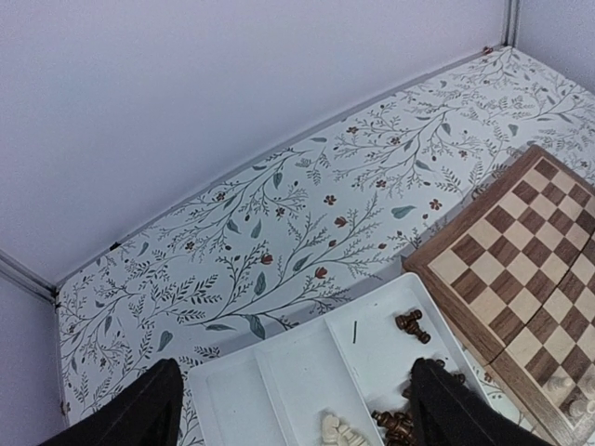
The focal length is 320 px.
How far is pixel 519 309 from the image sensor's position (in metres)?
0.257

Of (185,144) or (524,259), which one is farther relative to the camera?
(185,144)

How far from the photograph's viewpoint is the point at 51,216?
1.386 ft

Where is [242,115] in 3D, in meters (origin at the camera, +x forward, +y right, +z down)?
(0.478, -0.083, -0.162)

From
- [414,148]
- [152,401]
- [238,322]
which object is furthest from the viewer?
[414,148]

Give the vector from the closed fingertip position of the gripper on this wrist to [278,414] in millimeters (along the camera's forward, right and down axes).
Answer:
(182, -17, 145)

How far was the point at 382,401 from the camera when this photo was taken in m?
0.268

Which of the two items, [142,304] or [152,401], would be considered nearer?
[152,401]

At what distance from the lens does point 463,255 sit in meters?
0.309

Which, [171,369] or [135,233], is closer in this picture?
[171,369]

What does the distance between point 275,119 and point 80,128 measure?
30.9cm

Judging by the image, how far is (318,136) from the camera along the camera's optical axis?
1.682 feet

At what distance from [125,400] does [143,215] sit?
0.503 m

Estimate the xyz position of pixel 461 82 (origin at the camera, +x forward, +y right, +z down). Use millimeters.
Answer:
(511, 318, -260)

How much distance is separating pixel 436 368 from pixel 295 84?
1.565 feet

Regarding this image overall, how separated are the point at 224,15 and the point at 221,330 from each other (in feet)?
1.330

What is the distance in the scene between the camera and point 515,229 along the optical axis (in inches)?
12.04

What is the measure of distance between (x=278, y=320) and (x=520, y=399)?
273 millimetres

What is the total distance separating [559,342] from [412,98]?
44.8 cm

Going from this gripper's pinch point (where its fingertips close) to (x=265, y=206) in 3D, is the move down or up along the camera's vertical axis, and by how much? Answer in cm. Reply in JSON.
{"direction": "up", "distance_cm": 6.8}

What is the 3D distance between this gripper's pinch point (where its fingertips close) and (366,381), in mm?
233

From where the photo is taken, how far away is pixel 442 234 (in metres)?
0.330

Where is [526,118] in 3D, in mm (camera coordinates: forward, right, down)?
(423, 394, -170)

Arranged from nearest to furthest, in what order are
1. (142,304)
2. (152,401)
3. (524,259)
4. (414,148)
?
(152,401) < (524,259) < (142,304) < (414,148)

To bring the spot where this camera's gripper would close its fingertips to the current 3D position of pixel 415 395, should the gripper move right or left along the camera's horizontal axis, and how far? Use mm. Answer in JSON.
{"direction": "right", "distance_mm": 39}

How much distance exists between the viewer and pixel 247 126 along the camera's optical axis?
49.5 centimetres

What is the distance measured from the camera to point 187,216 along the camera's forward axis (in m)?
0.484
